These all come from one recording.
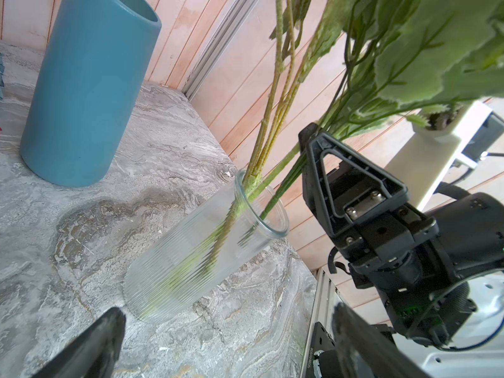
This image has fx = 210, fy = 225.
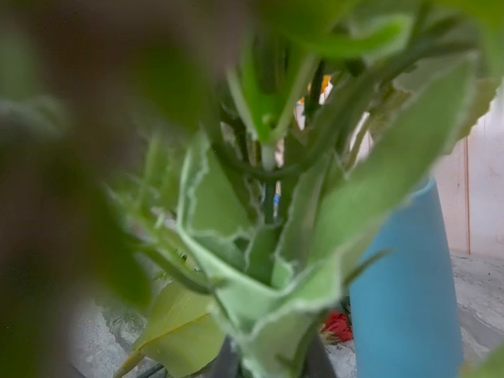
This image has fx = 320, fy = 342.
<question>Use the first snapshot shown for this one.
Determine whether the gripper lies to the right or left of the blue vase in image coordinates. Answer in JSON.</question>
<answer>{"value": "right"}</answer>
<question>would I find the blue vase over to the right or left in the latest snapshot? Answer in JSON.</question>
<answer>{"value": "right"}</answer>
